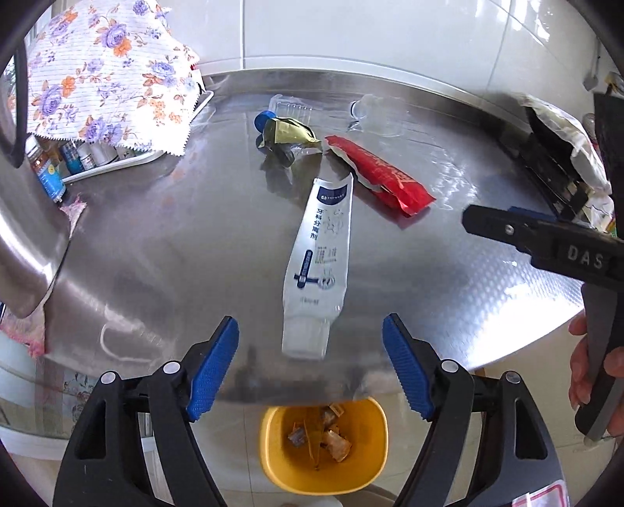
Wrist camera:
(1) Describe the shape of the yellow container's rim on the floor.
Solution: Roughly round
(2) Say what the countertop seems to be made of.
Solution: It seems to be made of shiny metal, likely stainless steel.
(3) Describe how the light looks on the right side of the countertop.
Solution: Bright, with a strong glare
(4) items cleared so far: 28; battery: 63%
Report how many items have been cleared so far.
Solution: 28 items
(5) Could you estimate how far the white tube at column 319, row 254 is from the camera? [inches] Number only.
Solution: 6.8
